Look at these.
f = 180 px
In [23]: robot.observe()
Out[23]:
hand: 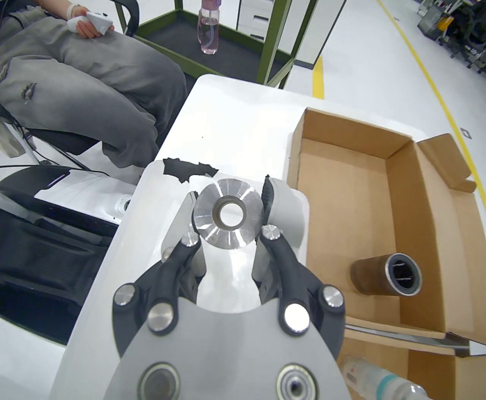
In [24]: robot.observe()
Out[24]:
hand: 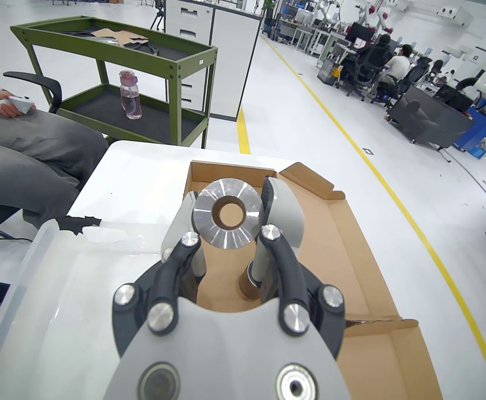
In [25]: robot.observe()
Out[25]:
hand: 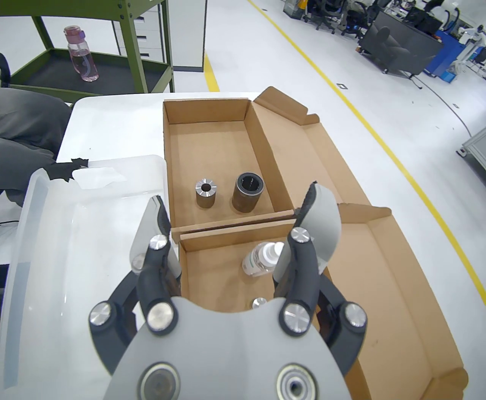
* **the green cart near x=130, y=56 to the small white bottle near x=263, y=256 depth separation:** 333 mm
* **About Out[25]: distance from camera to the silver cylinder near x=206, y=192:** 329 mm
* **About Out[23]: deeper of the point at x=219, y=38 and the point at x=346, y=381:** the point at x=219, y=38
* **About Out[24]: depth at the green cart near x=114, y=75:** 2015 mm
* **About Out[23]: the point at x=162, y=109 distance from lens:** 593 mm
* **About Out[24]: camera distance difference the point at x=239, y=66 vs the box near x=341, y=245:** 1117 mm
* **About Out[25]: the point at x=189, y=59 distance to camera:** 1638 mm
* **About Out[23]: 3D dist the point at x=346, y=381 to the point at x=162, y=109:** 752 mm
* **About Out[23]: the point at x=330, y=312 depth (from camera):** 65 mm
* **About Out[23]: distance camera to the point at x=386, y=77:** 1669 mm
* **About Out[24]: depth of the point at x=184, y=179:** 481 mm
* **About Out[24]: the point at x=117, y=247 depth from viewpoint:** 325 mm
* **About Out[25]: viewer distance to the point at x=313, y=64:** 2250 mm
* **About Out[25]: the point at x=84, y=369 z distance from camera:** 225 mm
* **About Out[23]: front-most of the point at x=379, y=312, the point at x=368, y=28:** the point at x=379, y=312
